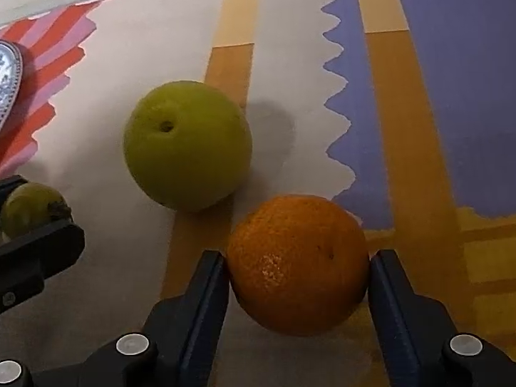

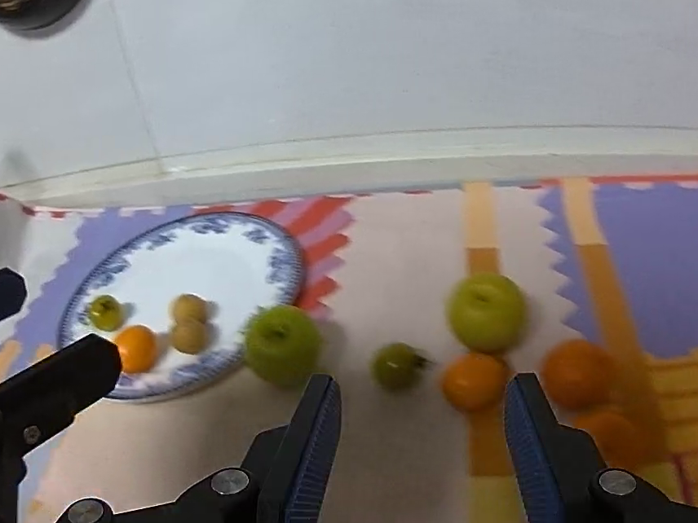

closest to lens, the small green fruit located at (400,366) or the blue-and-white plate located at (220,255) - the small green fruit
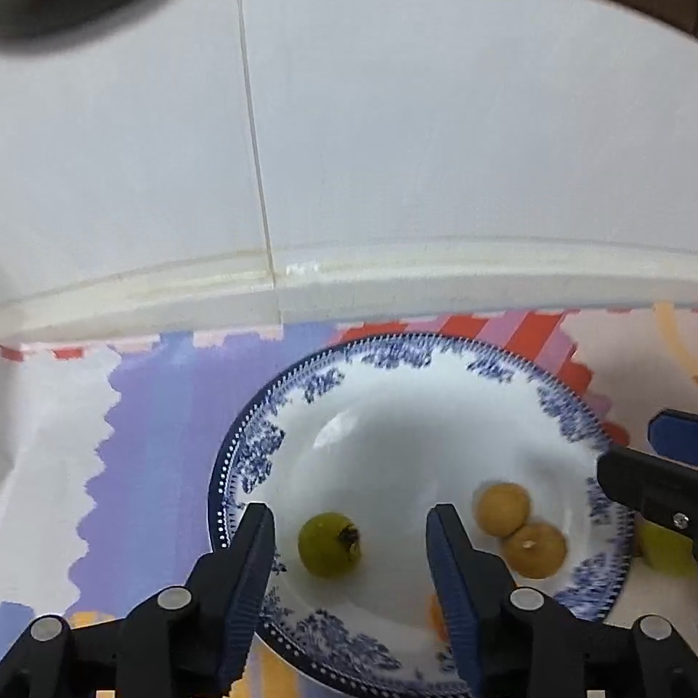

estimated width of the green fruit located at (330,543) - 0.027m
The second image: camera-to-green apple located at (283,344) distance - 0.280m
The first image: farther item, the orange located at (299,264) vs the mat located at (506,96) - the mat
